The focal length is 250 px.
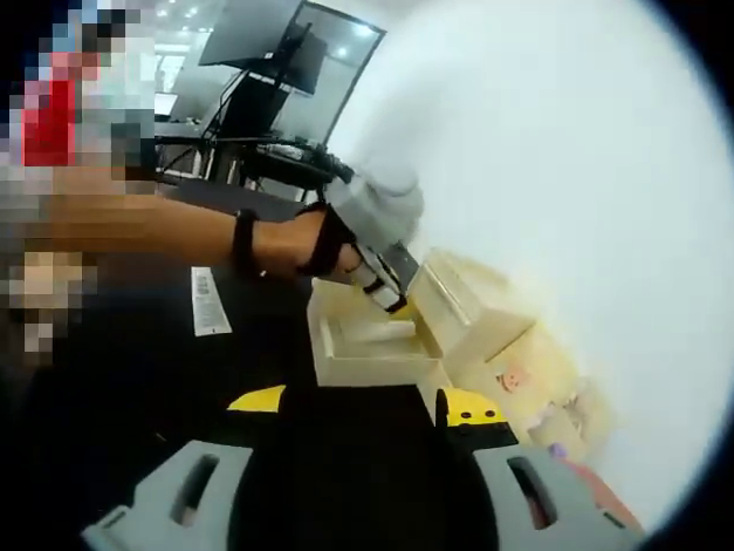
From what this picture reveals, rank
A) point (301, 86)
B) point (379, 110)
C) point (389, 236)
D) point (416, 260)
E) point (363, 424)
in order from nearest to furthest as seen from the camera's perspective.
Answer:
point (389, 236), point (363, 424), point (416, 260), point (301, 86), point (379, 110)

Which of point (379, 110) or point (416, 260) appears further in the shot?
point (379, 110)

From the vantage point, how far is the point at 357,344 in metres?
0.332

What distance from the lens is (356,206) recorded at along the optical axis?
0.185m

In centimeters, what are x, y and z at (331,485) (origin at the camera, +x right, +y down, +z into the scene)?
(-3.1, 18.4, 15.7)

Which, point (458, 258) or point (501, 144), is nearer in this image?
point (458, 258)

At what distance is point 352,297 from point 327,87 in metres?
2.428

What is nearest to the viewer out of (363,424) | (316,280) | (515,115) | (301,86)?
(363,424)

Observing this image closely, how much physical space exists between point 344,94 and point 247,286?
241.4 centimetres

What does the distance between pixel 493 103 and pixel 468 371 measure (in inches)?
26.09

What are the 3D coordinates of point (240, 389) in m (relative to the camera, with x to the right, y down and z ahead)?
(-0.123, 0.111, 0.200)

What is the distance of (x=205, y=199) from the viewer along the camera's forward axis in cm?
46.2

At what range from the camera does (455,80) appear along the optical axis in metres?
0.642

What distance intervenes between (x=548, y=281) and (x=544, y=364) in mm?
158

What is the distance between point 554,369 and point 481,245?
0.324 metres

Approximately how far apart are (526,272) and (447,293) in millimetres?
217

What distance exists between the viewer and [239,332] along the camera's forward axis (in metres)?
0.255

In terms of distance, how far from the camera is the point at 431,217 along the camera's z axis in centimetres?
67.9

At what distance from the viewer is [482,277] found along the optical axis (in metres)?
0.353

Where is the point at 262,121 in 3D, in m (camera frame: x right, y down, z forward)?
(-0.482, -0.713, 0.913)

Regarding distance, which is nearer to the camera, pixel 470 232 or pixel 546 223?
pixel 546 223

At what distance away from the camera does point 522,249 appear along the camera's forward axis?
40.5 centimetres

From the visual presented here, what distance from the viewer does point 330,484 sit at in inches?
6.21
